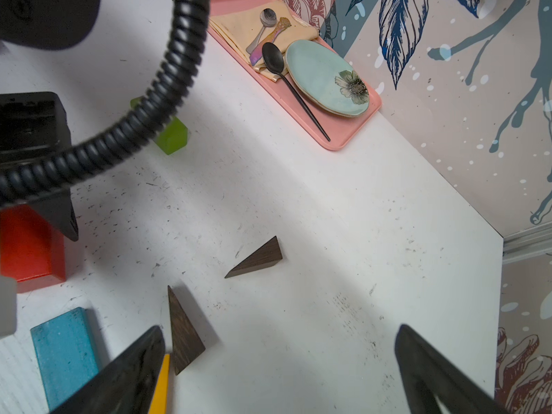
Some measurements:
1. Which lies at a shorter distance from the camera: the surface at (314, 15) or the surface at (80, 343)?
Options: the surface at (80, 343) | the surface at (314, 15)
the surface at (80, 343)
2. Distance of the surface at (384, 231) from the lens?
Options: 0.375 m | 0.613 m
0.375 m
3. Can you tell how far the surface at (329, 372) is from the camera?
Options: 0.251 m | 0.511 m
0.251 m
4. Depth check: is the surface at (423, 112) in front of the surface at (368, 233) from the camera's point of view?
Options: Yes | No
No
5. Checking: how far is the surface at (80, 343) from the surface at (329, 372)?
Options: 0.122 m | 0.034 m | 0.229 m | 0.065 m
0.229 m
